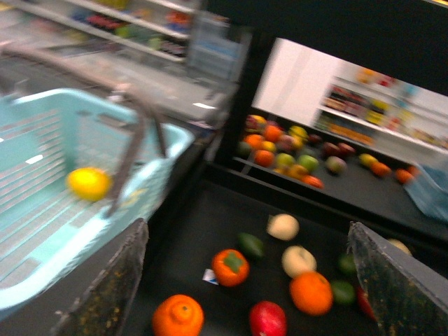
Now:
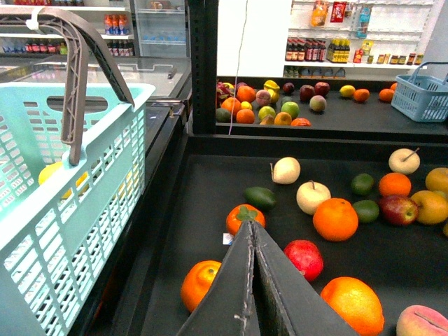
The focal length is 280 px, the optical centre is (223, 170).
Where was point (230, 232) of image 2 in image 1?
[213, 271]
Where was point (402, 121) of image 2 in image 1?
[410, 209]
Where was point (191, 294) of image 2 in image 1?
[161, 322]
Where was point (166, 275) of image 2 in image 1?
[145, 292]
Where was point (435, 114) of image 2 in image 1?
[445, 214]
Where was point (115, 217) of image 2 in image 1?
hidden
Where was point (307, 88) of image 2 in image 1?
[330, 147]
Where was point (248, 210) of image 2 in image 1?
[236, 257]
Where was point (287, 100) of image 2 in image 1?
[307, 153]
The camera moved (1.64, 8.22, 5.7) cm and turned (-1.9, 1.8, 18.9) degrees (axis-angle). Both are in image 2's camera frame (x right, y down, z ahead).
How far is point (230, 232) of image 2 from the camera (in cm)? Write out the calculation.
Match in image 1: (213, 271)
Lens distortion: small
Without the rotation = (213, 271) rotated by (1.9, -1.8, -18.9) degrees = (236, 260)
Shift in y = 260 - 232 = 28 px
Pixels from centre = 260 - 170 = 90 px
Depth = (focal length * move down - pixels from centre * move ahead) / shift = (280 * 8.22 - 90 * 5.7) / 28 = (2301.6 - 513) / 28 = 1788.6 / 28 = 63.9 cm
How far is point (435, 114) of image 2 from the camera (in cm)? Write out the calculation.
Match in image 1: (445, 214)
Lens distortion: small
Without the rotation = (445, 214) rotated by (1.9, -1.8, -18.9) degrees = (432, 133)
Shift in y = 133 - 114 = 19 px
Pixels from centre = 133 - 170 = -37 px
Depth = (focal length * move down - pixels from centre * move ahead) / shift = (280 * 8.22 - (-37) * 5.7) / 19 = (2301.6 - (-210.9)) / 19 = 2512.5 / 19 = 132.2 cm
